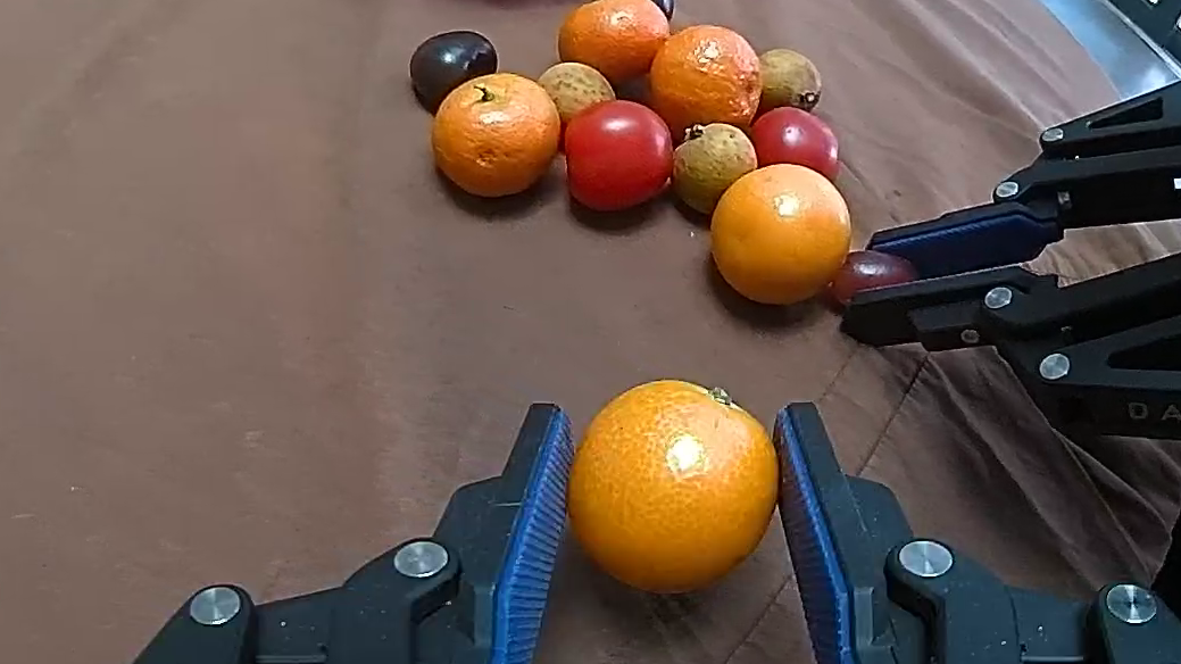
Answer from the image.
If you use the red fruit seen at (865, 270) as a reference, is the red tomato seen at (620, 146) on the left or the right in the photo?
Left.
Assess: is the red tomato seen at (620, 146) too wide for a finger spread of 2 inches?
No.
To get to the red fruit seen at (865, 270), does the red tomato seen at (620, 146) need to travel up or down in the frame?
Down.
